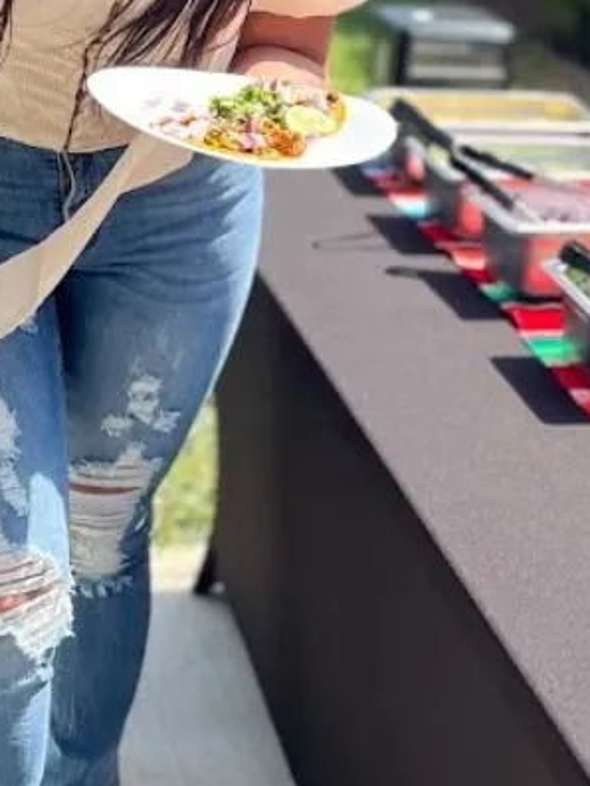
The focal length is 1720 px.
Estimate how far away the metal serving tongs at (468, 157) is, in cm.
247.8
